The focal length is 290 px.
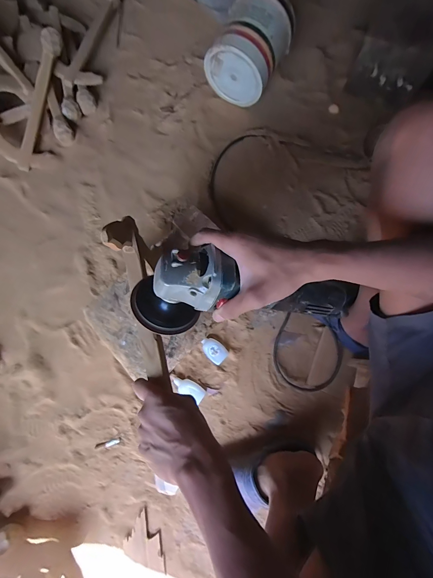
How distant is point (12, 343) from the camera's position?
0.708 meters

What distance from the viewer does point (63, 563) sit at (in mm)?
605

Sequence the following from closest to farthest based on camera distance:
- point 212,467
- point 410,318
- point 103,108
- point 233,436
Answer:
point 212,467 → point 410,318 → point 233,436 → point 103,108

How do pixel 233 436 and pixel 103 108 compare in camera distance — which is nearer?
pixel 233 436

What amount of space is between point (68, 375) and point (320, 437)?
60.8 centimetres

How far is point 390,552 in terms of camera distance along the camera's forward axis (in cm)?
32.1

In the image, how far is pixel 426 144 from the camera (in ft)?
1.055

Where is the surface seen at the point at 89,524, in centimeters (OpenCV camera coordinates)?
(-27.1, 50.3, 61.8)

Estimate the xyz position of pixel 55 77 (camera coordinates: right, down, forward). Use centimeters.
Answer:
(-44.6, -58.7, 80.3)

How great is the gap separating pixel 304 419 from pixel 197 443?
0.413m

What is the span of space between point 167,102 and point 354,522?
1.036 meters

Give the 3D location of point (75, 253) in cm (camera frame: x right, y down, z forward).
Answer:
(-36.1, -9.0, 74.2)

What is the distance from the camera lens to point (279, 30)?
77.2 cm

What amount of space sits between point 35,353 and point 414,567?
775 millimetres

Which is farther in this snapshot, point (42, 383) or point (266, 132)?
point (266, 132)

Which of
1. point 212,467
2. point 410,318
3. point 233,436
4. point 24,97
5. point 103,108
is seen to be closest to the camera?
point 212,467

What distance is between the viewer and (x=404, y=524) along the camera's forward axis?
0.336m

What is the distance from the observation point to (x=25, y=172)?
808mm

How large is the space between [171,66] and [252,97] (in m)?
0.289

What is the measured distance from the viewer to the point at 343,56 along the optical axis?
887mm

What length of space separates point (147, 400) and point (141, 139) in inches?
30.33

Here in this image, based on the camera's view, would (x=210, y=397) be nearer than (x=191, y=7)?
Yes

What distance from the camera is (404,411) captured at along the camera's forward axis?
0.367 metres
